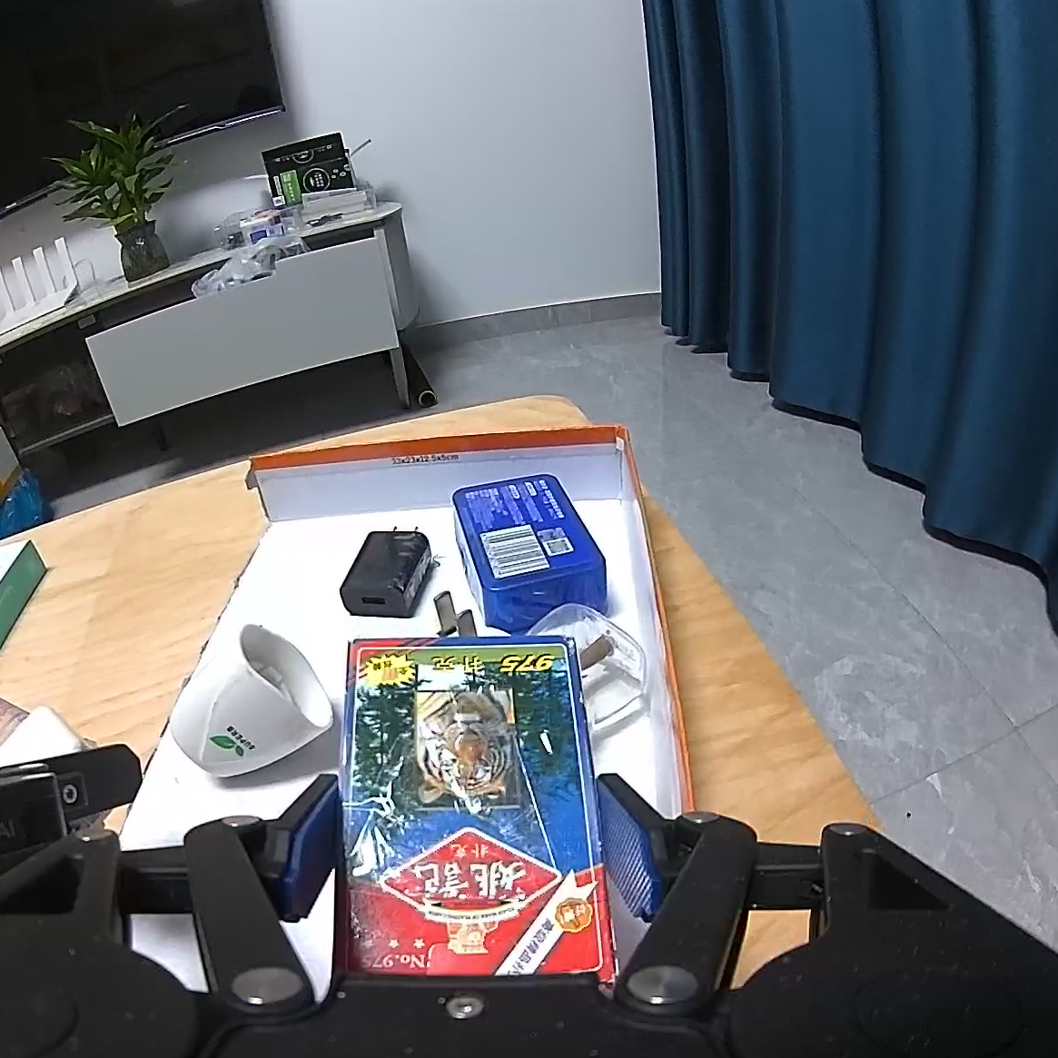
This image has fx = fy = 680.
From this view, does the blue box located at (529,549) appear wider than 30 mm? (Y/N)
Y.

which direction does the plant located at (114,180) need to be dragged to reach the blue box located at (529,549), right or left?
right

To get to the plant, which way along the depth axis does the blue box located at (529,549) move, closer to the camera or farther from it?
farther

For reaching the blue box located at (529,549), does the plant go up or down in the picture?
down

